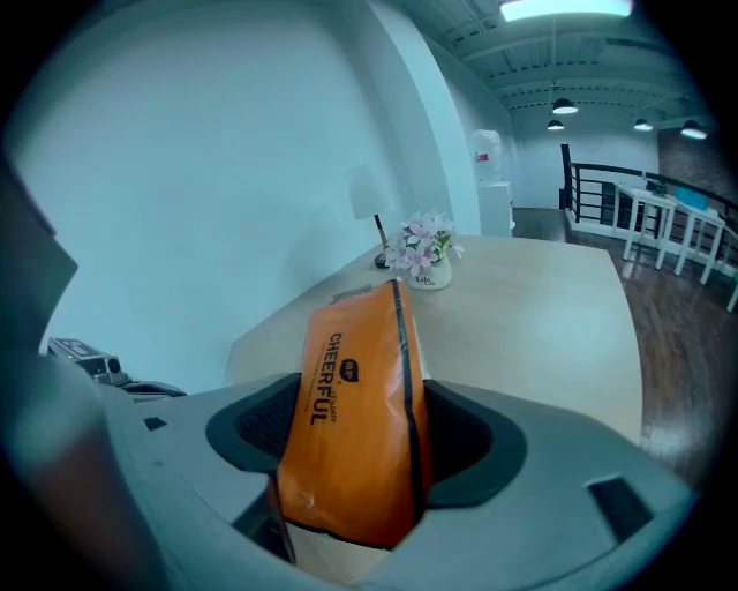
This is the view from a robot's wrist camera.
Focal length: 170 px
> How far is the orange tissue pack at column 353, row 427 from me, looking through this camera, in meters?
0.064 meters.
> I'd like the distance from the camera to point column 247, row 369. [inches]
17.9 inches.
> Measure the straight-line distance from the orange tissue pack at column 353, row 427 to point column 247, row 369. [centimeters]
56.2 centimeters.
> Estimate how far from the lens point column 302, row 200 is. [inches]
26.7 inches.
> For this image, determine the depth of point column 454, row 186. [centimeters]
91.7 centimeters.
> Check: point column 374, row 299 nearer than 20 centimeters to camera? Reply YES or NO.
YES.
